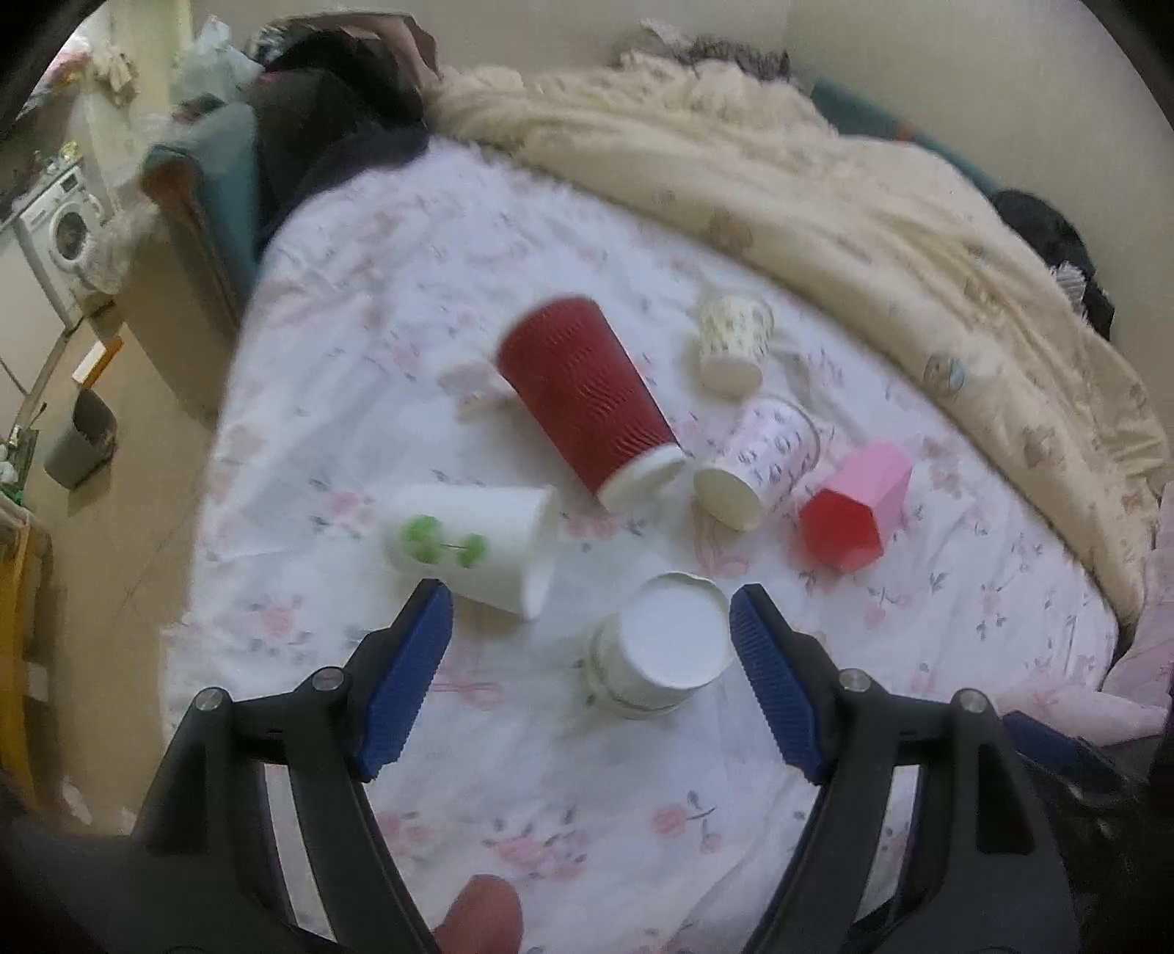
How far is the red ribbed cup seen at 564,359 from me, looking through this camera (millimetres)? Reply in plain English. Looking through the camera, the red ribbed cup seen at 564,359 is about 270 mm away.
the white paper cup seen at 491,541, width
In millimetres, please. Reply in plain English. The real width of the white paper cup seen at 491,541 is roughly 57 mm.
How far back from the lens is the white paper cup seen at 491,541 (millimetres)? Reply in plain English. The white paper cup seen at 491,541 lies at roughly 203 mm from the camera.
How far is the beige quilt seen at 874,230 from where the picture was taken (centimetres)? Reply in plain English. The distance from the camera to the beige quilt seen at 874,230 is 46.8 cm.
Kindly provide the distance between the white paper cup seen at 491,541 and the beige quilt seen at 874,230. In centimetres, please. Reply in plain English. The 3D distance between the white paper cup seen at 491,541 and the beige quilt seen at 874,230 comes to 62.9 cm.
